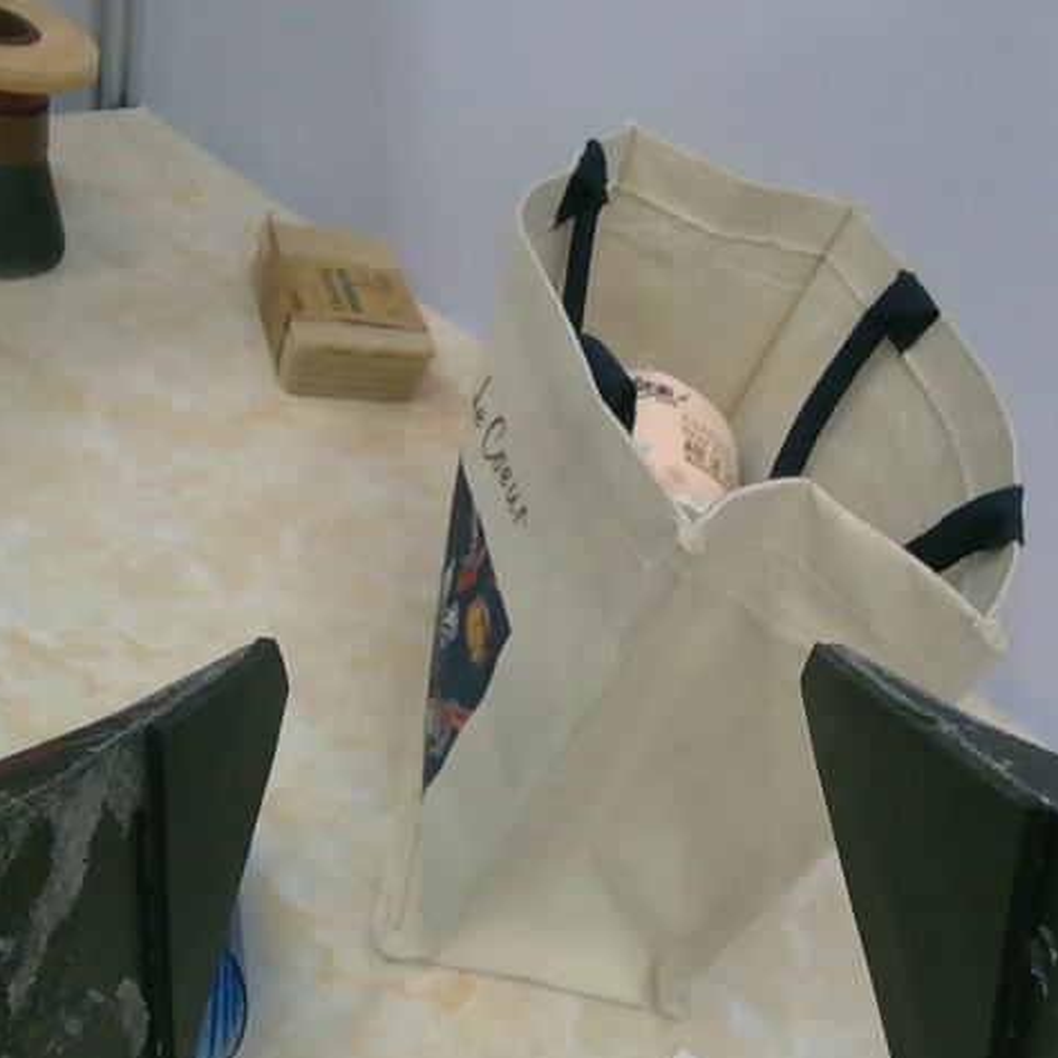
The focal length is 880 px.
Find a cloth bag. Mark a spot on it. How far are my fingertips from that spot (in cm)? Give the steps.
Where the fingertips would meet: pixel (543, 663), depth ≈ 14.9 cm
Cloth bag: pixel (613, 799), depth ≈ 34.5 cm
Forward = object depth − fingertip depth = 34.5 − 14.9 = 19.6 cm
Right of the fingertips ≈ 2.3 cm
Down from the fingertips ≈ 8.0 cm
Total distance = √(forward² + right² + down²) = √(19.6² + 2.3² + 8.0²) = 21.3 cm
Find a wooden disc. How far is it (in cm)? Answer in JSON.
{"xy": [16, 45], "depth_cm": 48.4}
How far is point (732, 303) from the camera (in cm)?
49.2
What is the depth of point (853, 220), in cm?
45.9
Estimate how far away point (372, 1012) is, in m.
0.349
